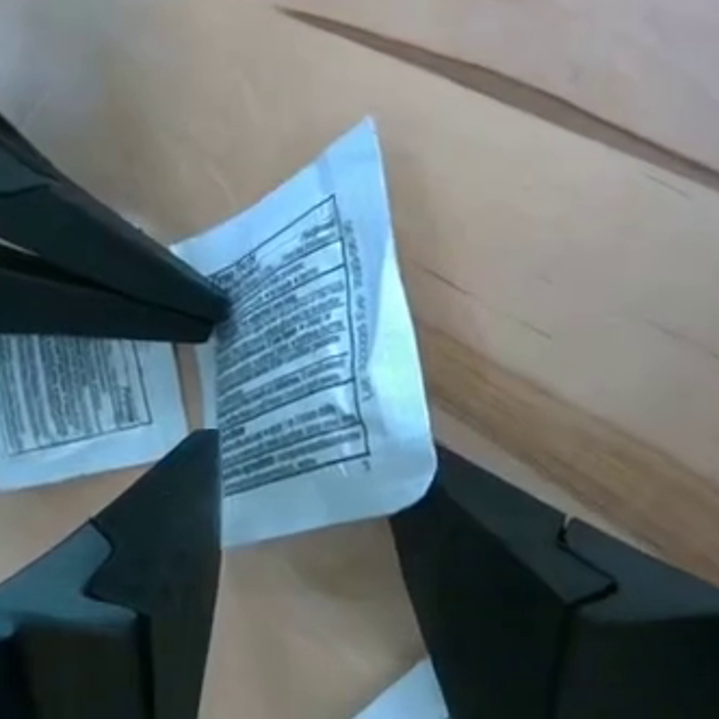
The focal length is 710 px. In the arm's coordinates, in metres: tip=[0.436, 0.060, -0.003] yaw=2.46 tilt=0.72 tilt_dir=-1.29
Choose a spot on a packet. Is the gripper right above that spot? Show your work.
Packet: pixel (293, 362)
Where the gripper would land: (324, 469)
Gap right in the picture ≈ -0.006 m
Gap up in the picture ≈ 0.017 m
Picture right, in the arm's axes = (cos(yaw), sin(yaw)) = (cos(2.46), sin(2.46)) = (-0.777, 0.630)
Picture up, in the arm's axes = (-sin(yaw), cos(yaw)) = (-0.630, -0.777)
Move = gap right × picture right + gap up × picture up = -0.006 × (-0.777, 0.630) + 0.017 × (-0.630, -0.777) = (-0.006, -0.017) m
New position = tip + move = (0.436, 0.060) + (-0.006, -0.017) = (0.430, 0.043) m
Length of the move = √((-0.006)² + (-0.017)²) = 0.018 m
Lined up (within 0.02 m)? 0.018 < 0.02, so yes
